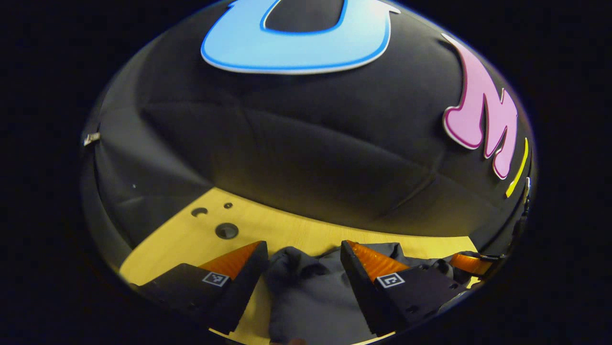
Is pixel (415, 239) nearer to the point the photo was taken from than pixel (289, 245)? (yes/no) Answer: no
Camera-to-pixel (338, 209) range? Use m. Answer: 0.319 metres
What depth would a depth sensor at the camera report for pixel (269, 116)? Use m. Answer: 0.207 metres
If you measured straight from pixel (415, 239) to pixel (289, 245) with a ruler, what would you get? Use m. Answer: 0.377 metres
